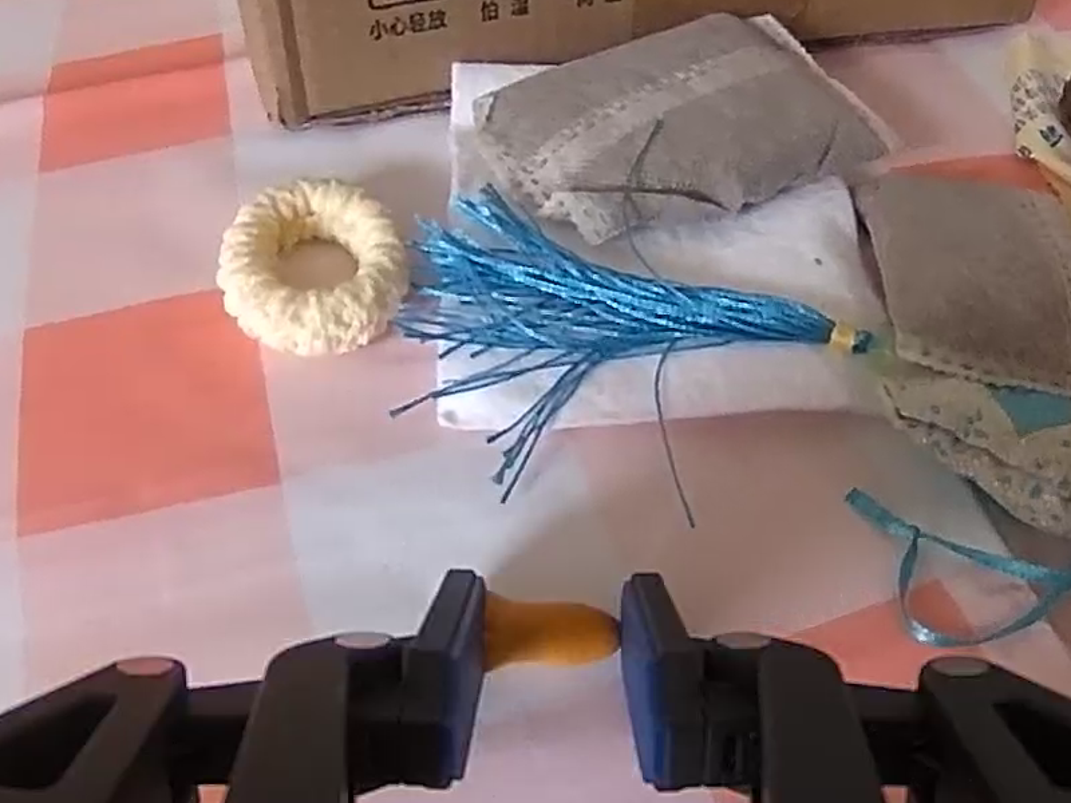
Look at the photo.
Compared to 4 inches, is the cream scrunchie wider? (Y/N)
N

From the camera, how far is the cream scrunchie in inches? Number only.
7.8

